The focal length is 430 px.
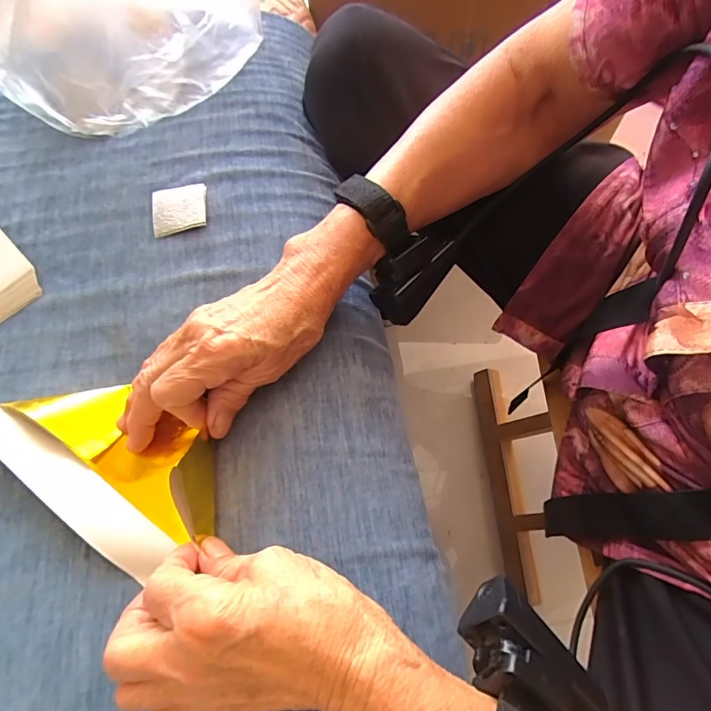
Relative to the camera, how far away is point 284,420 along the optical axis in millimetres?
291

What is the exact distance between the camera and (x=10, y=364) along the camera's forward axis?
0.332 m

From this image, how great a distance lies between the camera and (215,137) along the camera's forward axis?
390mm

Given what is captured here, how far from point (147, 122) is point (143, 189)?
0.214ft

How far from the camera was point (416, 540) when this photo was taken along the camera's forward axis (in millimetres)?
278

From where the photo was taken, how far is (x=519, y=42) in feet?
0.938

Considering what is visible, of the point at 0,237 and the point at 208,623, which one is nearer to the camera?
the point at 208,623

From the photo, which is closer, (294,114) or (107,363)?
(107,363)

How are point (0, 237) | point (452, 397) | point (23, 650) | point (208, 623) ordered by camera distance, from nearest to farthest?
point (208, 623), point (23, 650), point (0, 237), point (452, 397)

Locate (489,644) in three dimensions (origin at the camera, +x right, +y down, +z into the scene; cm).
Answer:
(6.7, 14.5, 21.4)

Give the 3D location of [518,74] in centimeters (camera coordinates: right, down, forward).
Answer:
(11.2, -19.1, 28.7)

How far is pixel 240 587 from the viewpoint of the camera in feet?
0.669

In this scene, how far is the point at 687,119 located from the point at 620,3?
0.238 ft

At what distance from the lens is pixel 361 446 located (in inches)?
11.39

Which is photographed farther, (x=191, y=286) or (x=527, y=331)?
(x=527, y=331)

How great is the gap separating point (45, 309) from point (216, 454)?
7.37 inches

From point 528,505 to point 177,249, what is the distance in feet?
1.766

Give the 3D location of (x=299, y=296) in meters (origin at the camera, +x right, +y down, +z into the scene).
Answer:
(-0.035, -0.038, 0.278)

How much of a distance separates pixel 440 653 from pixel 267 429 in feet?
0.556

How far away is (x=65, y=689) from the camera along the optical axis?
0.812 ft

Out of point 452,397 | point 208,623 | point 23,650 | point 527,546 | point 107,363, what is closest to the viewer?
point 208,623

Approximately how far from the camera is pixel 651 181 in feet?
0.824

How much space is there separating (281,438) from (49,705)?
7.13 inches
